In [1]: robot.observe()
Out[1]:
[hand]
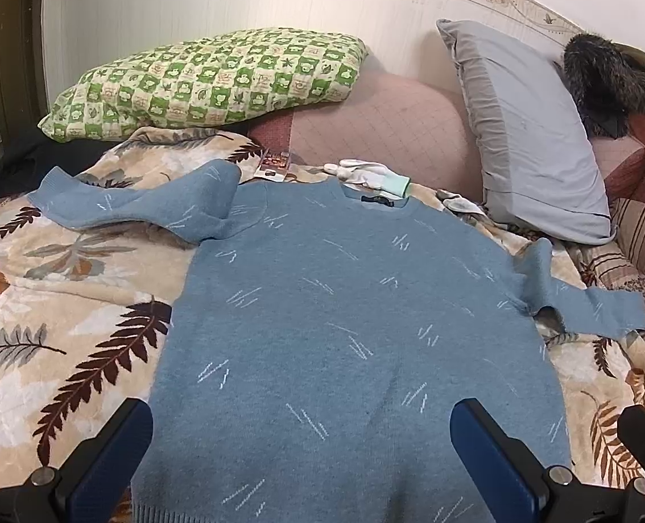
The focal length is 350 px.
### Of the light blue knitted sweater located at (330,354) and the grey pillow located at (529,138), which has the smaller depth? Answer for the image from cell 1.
the light blue knitted sweater

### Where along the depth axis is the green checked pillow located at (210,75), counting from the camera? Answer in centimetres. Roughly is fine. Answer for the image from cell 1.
59 centimetres

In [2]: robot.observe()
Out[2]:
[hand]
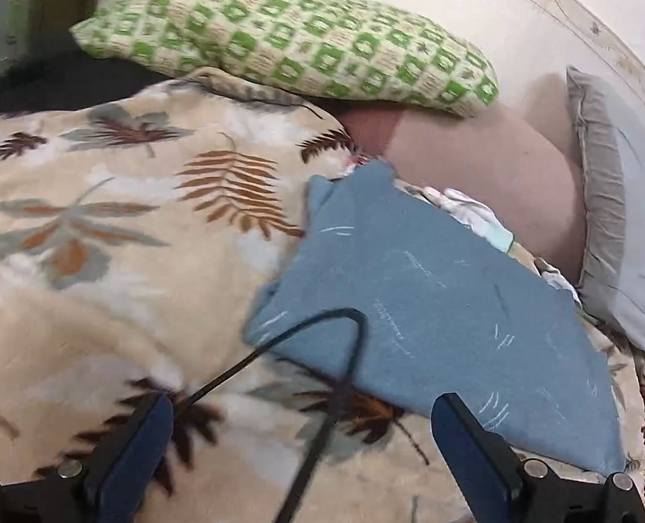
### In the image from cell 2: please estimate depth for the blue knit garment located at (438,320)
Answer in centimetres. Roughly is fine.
31 centimetres

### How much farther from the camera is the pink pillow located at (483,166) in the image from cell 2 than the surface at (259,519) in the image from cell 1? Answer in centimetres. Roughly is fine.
33 centimetres

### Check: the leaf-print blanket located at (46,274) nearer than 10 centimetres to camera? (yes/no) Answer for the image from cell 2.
no

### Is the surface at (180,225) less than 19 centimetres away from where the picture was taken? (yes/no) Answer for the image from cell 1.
no

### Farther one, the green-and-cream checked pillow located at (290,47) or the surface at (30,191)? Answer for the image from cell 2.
the green-and-cream checked pillow located at (290,47)

